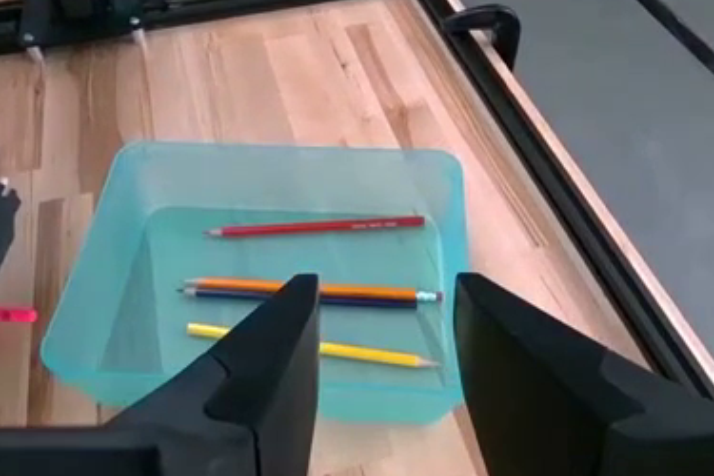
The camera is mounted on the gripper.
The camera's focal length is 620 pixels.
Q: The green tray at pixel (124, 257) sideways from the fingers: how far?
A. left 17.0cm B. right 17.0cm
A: A
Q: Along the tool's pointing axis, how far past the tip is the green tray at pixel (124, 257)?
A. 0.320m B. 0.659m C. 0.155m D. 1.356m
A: A
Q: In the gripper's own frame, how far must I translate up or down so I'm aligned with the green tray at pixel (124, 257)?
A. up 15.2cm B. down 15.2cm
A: B
